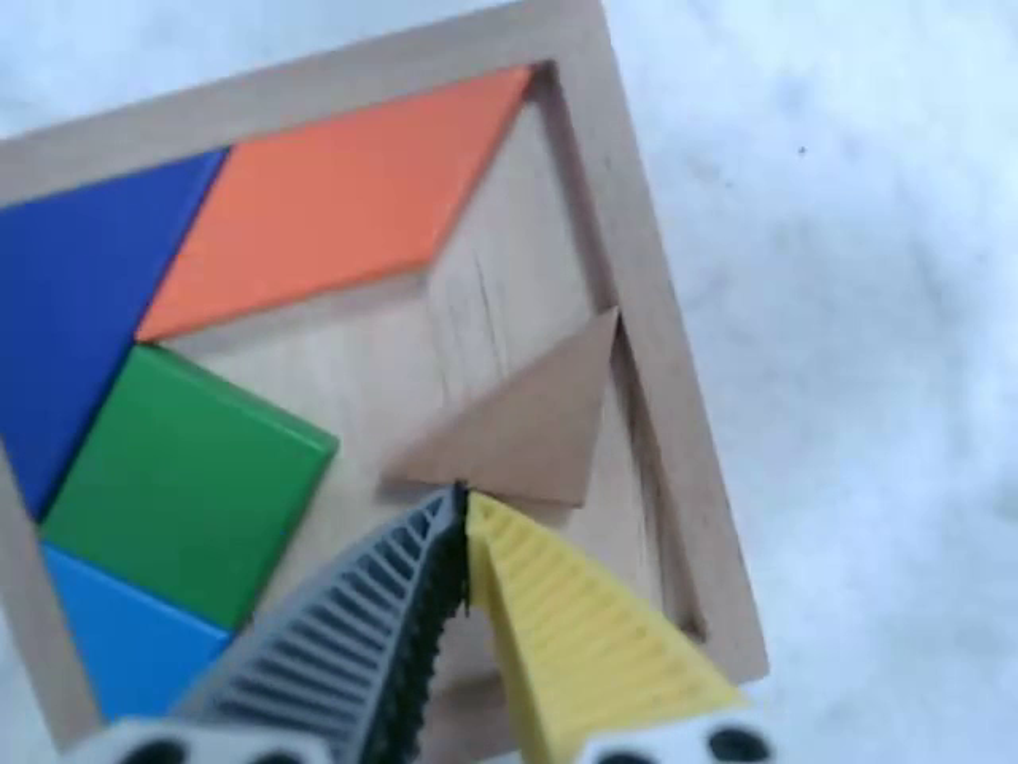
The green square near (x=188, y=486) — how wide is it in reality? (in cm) Maybe 3.6 cm.
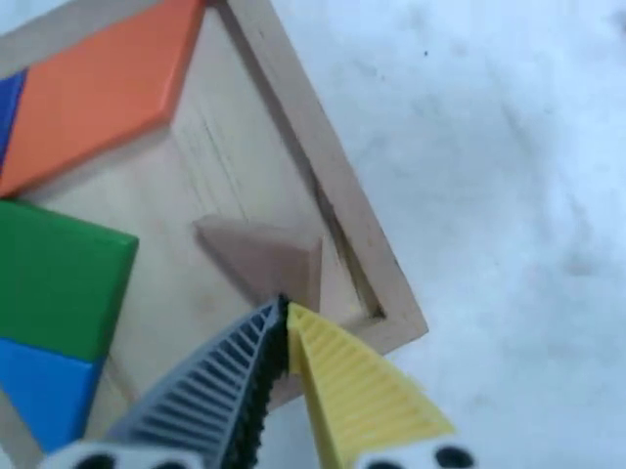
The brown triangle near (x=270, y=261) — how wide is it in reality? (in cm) Maybe 2.3 cm.
